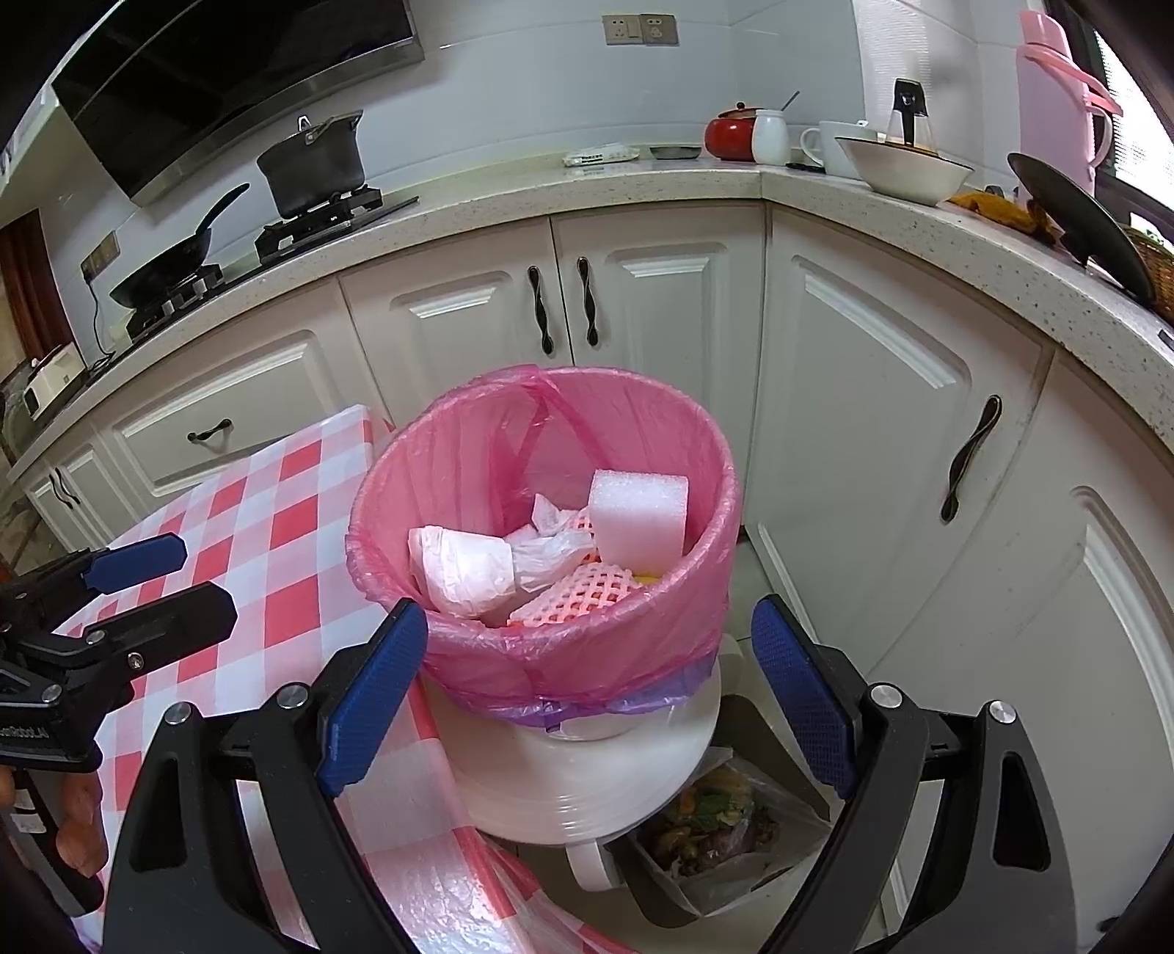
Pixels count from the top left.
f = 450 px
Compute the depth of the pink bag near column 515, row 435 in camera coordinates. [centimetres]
37.9 cm
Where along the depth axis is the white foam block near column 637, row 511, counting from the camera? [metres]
0.241 m
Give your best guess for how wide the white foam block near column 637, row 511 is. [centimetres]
5.2 cm
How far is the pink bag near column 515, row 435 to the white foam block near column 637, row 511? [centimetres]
17.3 cm
